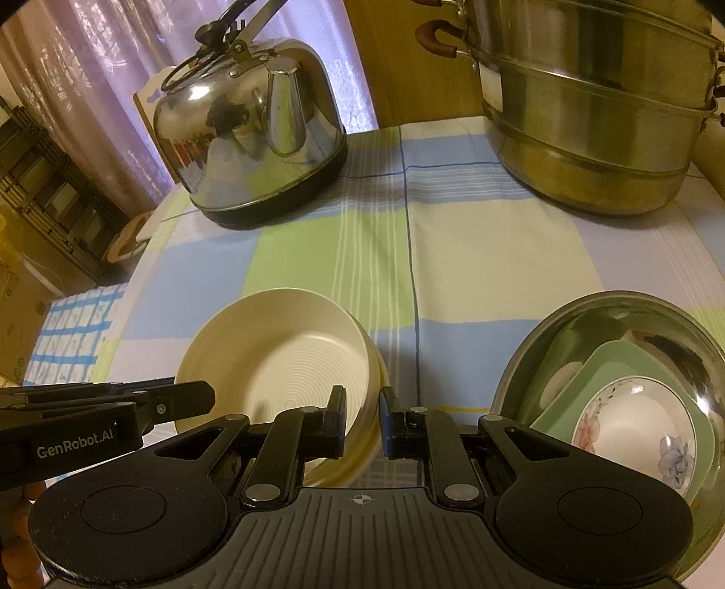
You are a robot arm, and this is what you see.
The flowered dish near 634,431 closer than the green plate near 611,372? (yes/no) yes
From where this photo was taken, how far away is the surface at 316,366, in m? 0.188 m
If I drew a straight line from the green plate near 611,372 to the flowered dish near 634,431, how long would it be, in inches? 1.8 in
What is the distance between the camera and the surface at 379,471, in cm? 20.9 cm
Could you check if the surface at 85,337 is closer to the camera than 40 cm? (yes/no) no
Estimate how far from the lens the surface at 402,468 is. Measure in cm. 20.7 cm
